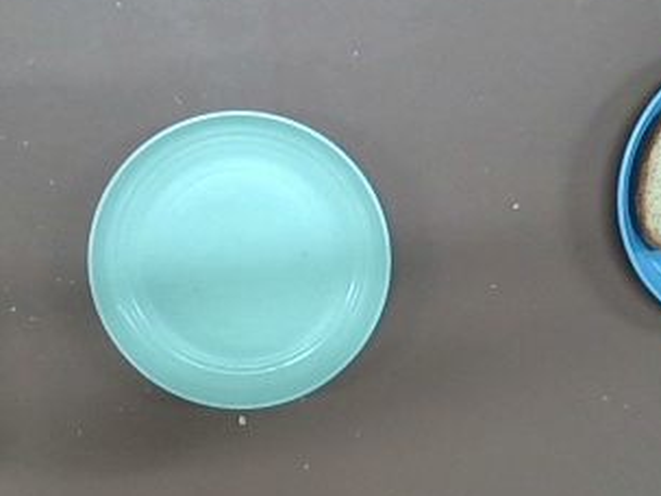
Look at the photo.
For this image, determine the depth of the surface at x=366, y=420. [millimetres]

605

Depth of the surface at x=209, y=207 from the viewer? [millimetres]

562

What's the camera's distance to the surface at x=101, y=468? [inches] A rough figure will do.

23

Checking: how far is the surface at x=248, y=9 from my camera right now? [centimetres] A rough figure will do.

55

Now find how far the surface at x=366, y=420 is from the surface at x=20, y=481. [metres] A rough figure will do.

0.26

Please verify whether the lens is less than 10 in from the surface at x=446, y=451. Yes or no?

no

